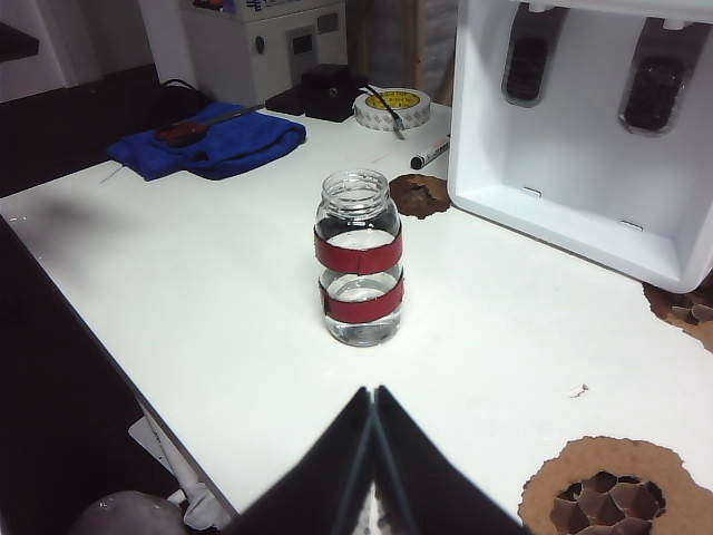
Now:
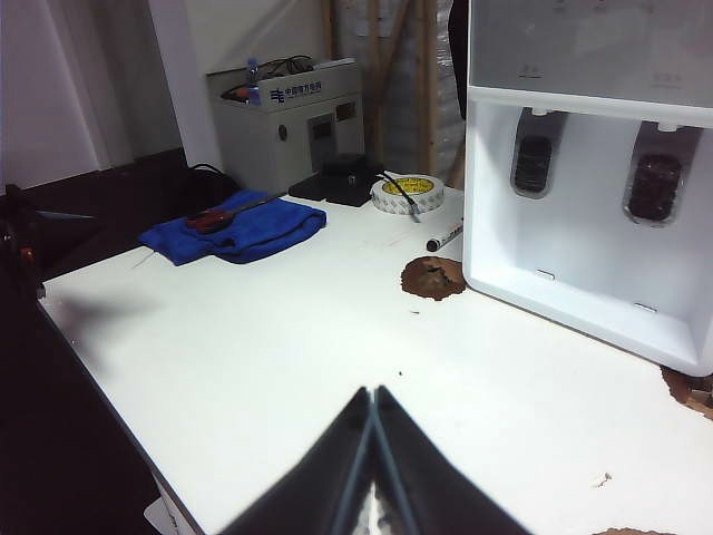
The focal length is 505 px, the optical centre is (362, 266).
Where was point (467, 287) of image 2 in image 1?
[451, 205]
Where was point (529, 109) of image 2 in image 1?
[526, 5]
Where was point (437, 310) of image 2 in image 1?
[420, 228]
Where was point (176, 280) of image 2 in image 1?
[148, 197]
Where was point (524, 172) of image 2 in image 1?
[516, 77]
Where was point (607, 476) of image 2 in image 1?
[585, 387]
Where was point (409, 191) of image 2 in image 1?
[394, 105]
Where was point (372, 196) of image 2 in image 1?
[355, 111]
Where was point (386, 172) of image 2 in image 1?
[369, 85]
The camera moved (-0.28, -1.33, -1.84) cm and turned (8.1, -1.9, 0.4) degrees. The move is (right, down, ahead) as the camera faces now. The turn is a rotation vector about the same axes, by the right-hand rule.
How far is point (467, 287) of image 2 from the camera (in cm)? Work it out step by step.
In image 1: (451, 205)
Lens distortion: small
Without the rotation = (451, 205) rotated by (-8.1, 1.9, -0.4) degrees = (468, 276)
Parallax in y = 276 − 287 = -11 px
Pixels from centre = 276 − 266 = 10 px
Depth = (focal length × move down − pixels from centre × move ahead) ÷ parallax = (505 × (-1.33) − 10 × (-1.84)) ÷ (-11) = (-671.65 − (-18.4)) ÷ (-11) = -653.25 ÷ (-11) = 59.4 cm
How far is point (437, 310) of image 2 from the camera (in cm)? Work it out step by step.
In image 1: (420, 228)
Lens distortion: small
Without the rotation = (420, 228) rotated by (-8.1, 1.9, -0.4) degrees = (437, 299)
Parallax in y = 299 − 310 = -11 px
Pixels from centre = 299 − 266 = 33 px
Depth = (focal length × move down − pixels from centre × move ahead) ÷ parallax = (505 × (-1.33) − 33 × (-1.84)) ÷ (-11) = (-671.65 − (-60.72)) ÷ (-11) = -610.93 ÷ (-11) = 55.5 cm
